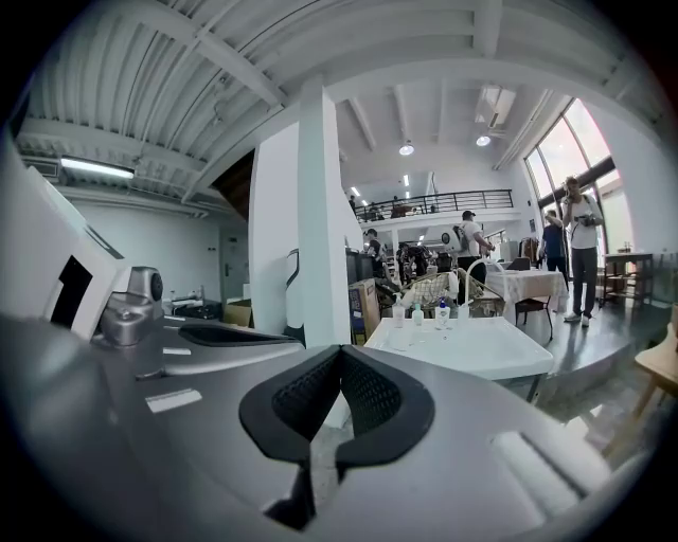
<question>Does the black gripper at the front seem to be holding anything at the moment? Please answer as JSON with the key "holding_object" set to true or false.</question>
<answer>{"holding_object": false}</answer>
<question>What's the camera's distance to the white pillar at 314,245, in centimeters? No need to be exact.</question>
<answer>around 97 centimetres</answer>
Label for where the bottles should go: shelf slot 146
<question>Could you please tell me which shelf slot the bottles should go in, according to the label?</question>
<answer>Shelf slot 146</answer>
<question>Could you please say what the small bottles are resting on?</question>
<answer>The small bottles are on the white tabletop to the right of the pillar.</answer>
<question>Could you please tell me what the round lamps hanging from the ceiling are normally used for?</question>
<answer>Lighting the room</answer>
